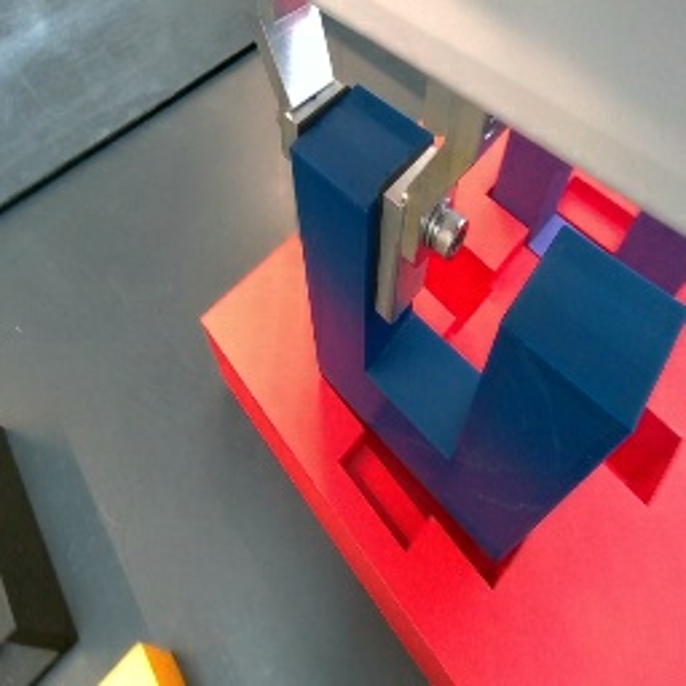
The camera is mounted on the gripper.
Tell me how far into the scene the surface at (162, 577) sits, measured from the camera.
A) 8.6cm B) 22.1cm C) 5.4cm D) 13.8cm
B
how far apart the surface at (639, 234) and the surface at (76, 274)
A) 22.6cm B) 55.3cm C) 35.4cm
C
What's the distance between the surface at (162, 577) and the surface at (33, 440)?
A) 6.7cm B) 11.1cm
B
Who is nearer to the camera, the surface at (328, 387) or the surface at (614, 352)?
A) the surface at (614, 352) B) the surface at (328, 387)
A
